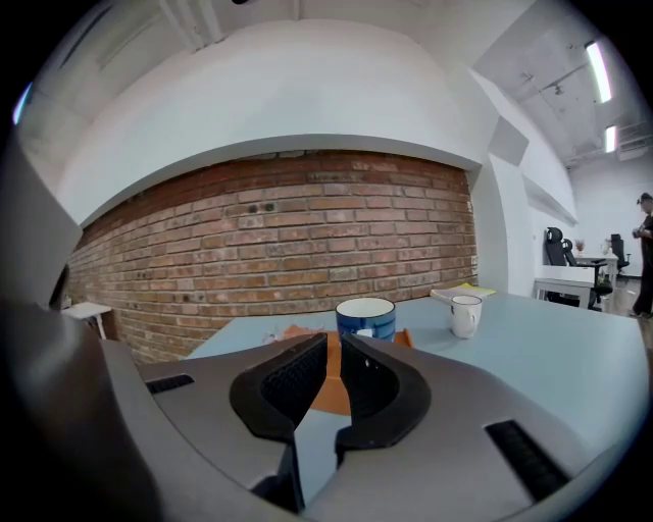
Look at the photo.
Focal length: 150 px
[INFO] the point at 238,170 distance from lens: 22 inches
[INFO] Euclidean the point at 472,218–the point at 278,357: 42 inches
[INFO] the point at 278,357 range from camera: 3 inches
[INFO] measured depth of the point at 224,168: 22 inches
